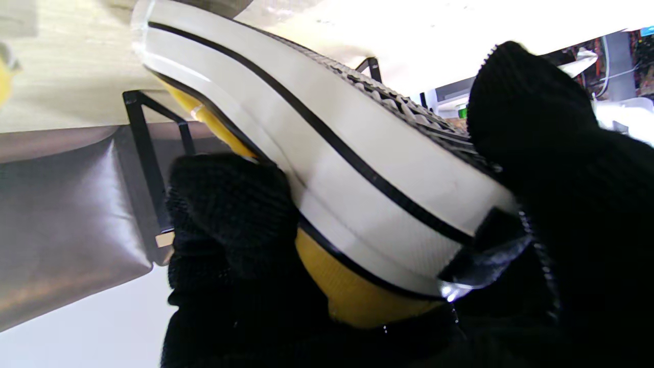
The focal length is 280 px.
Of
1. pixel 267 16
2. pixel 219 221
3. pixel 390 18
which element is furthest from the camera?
pixel 390 18

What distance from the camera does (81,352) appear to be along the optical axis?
0.372 metres

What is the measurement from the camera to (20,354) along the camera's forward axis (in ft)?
1.103

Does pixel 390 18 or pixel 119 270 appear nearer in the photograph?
pixel 390 18

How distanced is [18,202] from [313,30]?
41.9cm

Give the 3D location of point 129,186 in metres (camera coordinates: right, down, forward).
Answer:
(-0.311, 0.008, 0.421)

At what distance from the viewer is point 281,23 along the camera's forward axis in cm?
22.0

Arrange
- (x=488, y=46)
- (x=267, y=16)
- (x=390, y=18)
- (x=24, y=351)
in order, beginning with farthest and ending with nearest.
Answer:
(x=488, y=46) → (x=24, y=351) → (x=390, y=18) → (x=267, y=16)

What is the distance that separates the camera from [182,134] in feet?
1.568

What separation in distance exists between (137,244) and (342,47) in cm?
40.6

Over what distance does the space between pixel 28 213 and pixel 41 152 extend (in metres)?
0.079

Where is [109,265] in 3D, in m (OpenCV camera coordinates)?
(-0.320, 0.119, 0.395)

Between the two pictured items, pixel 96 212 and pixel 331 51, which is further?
pixel 96 212

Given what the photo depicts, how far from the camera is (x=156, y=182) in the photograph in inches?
12.03

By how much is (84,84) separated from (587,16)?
25.00 inches

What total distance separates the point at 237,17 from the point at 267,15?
0.070ft

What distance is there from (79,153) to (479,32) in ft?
1.872

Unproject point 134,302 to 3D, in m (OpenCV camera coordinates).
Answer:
(-0.297, 0.179, 0.411)

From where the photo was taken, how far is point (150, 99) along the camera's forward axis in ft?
1.033

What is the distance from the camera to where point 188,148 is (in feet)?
1.598

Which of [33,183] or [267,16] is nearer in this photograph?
[267,16]

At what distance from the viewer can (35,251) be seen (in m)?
0.348

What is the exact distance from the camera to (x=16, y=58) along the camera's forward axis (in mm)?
178
